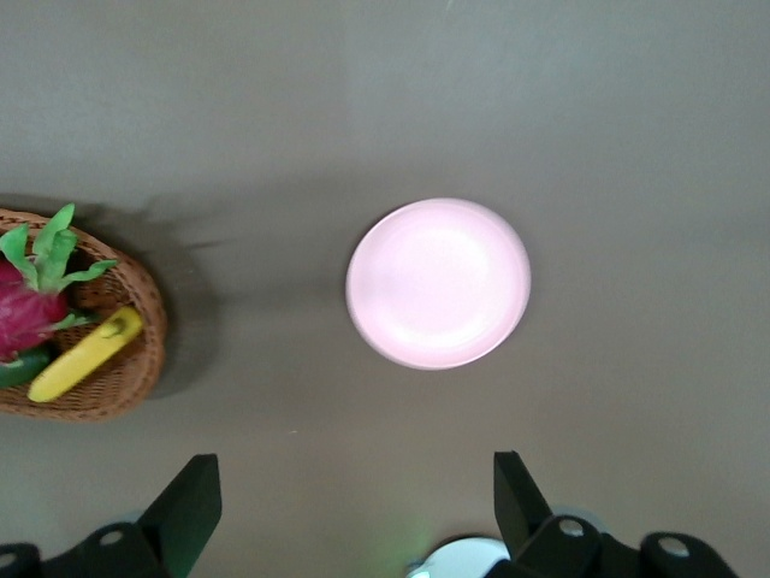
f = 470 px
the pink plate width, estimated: 20.3 cm
